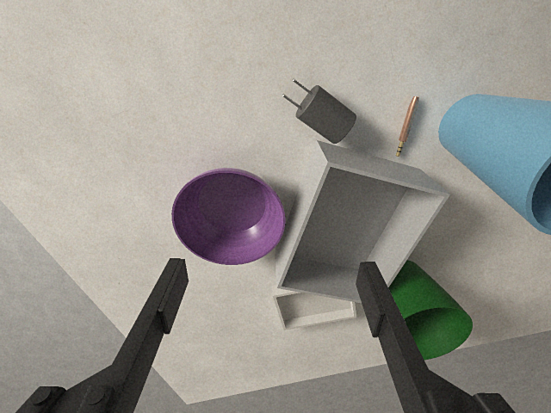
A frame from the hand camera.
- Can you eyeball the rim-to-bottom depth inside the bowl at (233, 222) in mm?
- Around 30 millimeters
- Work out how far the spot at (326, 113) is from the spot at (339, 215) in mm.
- Around 108 millimeters
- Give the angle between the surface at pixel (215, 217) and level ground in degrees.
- Around 0 deg
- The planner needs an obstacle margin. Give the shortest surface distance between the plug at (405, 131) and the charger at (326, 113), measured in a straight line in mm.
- Around 45 millimeters
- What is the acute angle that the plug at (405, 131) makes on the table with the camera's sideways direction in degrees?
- Around 85 deg
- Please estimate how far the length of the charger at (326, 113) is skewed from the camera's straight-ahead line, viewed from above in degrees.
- Around 52 deg
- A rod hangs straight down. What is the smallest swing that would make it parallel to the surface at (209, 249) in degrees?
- Around 21 deg
